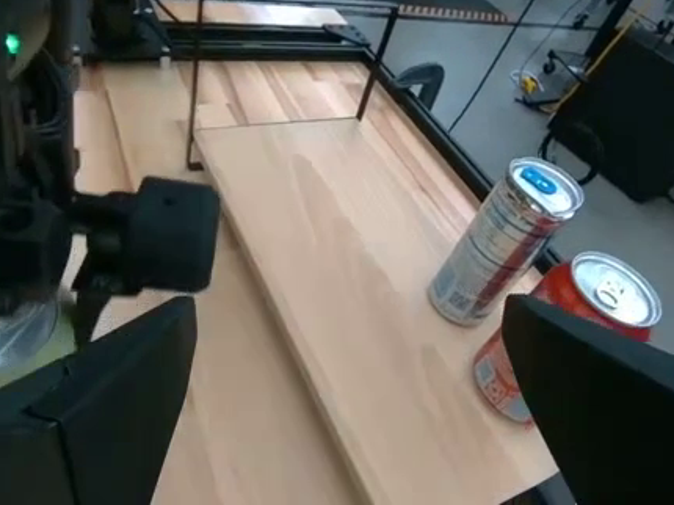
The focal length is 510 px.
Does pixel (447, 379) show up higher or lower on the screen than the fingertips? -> lower
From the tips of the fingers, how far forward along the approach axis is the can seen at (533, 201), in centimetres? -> 21.0cm
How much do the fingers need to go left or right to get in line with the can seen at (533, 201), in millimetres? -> 132mm right
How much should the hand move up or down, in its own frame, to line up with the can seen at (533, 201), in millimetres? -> 42mm down
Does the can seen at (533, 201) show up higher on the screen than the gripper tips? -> yes
